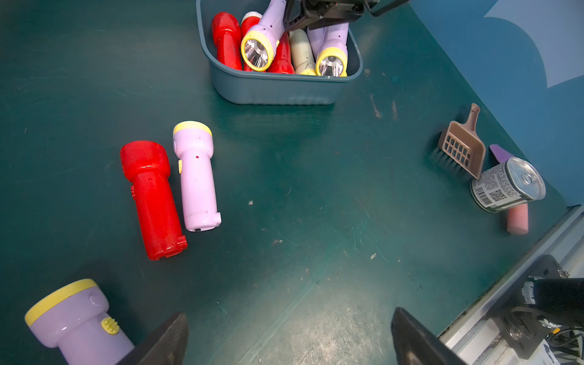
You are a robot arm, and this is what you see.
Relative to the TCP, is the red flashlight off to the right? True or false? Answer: False.
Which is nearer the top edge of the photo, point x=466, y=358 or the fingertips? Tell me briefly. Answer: The fingertips are closer to the top edge than point x=466, y=358.
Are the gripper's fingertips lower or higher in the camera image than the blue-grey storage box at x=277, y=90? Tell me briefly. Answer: In the camera image, the gripper's fingertips appear lower than the blue-grey storage box at x=277, y=90.
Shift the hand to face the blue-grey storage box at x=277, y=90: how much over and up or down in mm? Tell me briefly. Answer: About 17 millimetres to the left and 74 millimetres up.
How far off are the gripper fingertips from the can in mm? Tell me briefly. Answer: approx 420 millimetres
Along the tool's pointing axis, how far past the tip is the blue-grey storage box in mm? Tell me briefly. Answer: Still 263 millimetres.
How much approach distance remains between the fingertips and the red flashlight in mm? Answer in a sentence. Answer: That'd be 120 millimetres.
